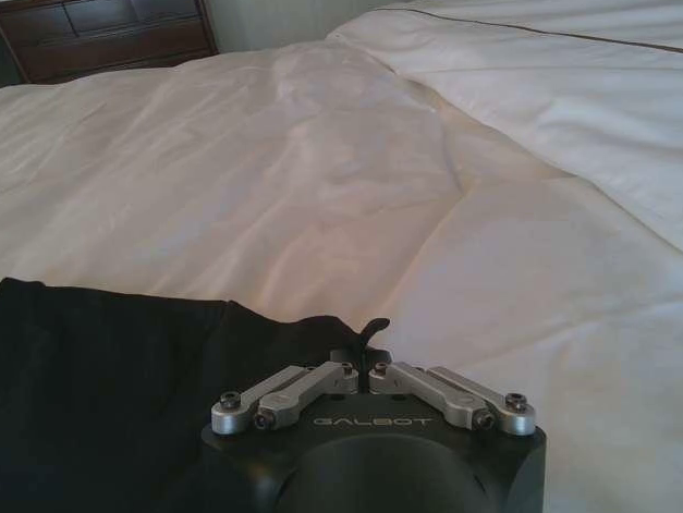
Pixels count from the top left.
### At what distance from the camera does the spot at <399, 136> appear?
543 millimetres

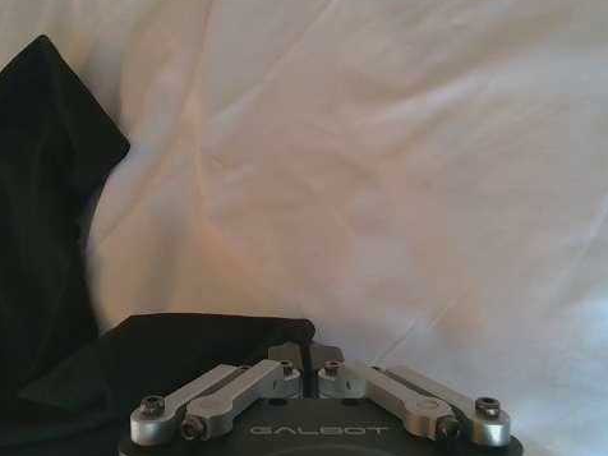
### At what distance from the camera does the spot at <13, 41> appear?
586 millimetres

